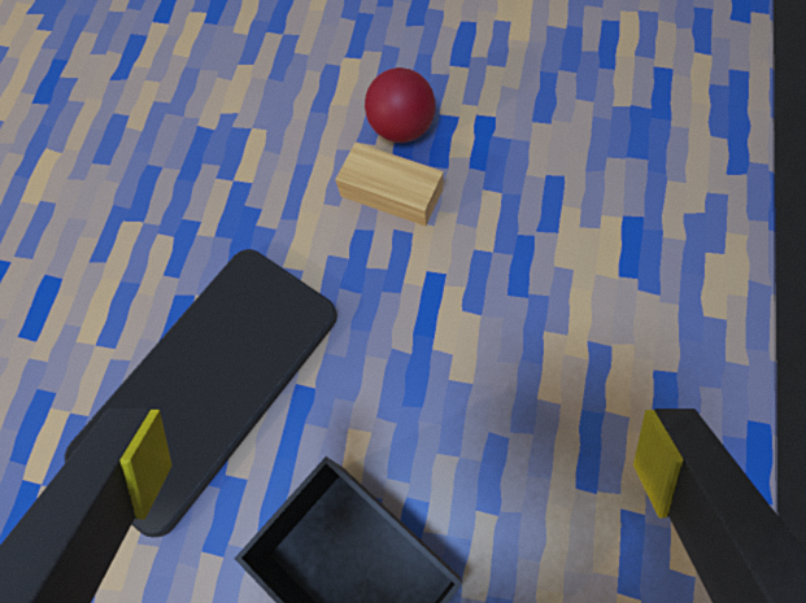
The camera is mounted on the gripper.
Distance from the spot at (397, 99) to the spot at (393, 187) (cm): 5
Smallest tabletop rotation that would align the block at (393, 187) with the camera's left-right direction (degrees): 23
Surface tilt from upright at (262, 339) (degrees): 90
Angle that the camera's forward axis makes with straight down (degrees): 22
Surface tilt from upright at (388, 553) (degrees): 90
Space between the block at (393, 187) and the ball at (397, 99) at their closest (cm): 1
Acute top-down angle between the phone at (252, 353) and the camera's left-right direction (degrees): 54
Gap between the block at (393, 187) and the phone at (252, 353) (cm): 5
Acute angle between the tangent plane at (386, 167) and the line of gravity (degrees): 90
